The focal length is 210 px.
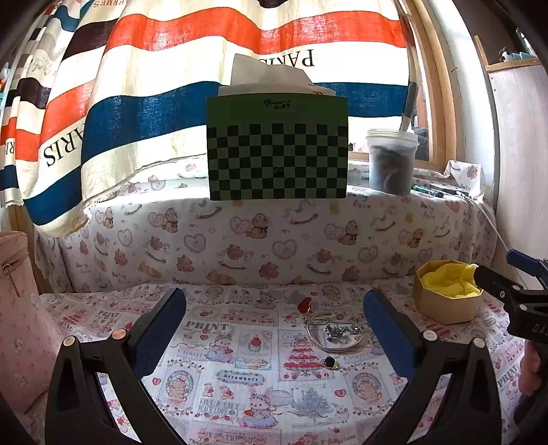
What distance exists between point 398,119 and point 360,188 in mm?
154

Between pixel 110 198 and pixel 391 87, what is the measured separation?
0.560 metres

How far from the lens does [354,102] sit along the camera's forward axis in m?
0.291

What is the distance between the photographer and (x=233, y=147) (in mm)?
232

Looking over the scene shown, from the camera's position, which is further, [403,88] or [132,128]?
[403,88]

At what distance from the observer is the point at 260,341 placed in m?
0.207

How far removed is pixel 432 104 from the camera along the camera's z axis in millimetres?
359

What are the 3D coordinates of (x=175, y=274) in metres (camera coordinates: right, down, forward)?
(-0.158, 0.075, 0.313)

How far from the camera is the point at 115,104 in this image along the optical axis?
0.159 meters

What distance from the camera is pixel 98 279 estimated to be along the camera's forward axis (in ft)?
1.050

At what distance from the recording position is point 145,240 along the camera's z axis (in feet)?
0.966

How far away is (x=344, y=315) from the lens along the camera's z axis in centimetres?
24.7

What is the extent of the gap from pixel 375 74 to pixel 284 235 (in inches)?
11.99

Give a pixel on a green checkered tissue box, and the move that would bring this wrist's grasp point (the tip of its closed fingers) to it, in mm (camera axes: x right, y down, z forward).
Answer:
(277,151), offset (6, -125, 104)

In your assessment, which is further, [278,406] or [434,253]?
[434,253]

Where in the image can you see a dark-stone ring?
[329,361]

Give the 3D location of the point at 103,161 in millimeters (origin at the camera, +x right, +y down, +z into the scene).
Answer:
(-186, -74, 168)

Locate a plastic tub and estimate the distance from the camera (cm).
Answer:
(392, 161), 28.0 cm

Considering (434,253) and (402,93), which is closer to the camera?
(402,93)

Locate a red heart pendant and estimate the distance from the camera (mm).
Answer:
[305,305], 259 mm

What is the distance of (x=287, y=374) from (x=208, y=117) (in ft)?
0.952
